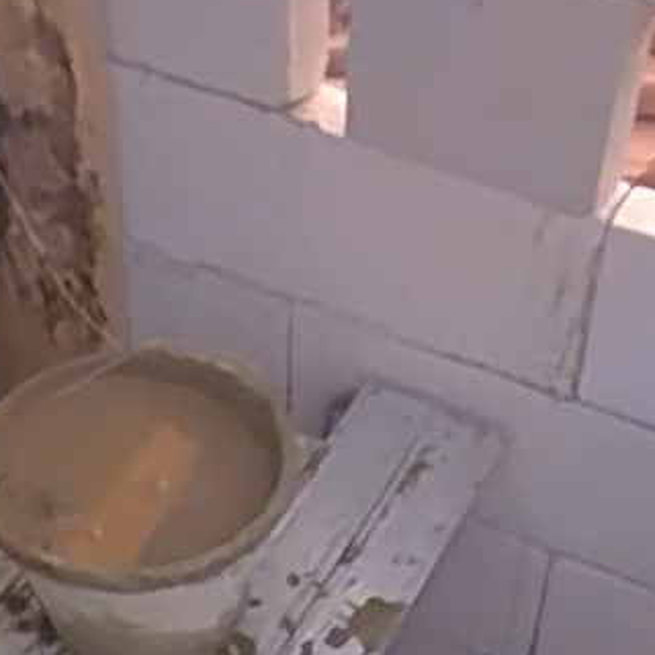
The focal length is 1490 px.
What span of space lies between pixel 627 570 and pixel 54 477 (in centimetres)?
58.4

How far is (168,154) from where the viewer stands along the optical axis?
142.2cm

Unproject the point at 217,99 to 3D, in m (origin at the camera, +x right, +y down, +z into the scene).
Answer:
(-0.098, -0.206, 1.361)

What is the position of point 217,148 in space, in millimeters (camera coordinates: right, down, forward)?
(-101, -165, 1391)

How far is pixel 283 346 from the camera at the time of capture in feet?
4.779

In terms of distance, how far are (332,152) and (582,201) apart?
238 mm

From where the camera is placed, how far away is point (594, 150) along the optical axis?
120.8 centimetres

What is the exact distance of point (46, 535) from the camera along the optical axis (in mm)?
1075

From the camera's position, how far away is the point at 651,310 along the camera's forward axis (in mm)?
1266

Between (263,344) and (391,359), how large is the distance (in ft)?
0.440

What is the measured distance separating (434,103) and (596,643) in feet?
1.904

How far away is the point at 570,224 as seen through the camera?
125.9cm

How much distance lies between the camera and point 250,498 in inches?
44.11

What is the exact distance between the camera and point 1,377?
1641 millimetres

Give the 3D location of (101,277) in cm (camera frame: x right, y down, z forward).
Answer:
(-23.0, -5.1, 153.8)

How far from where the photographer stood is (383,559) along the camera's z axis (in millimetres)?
1264
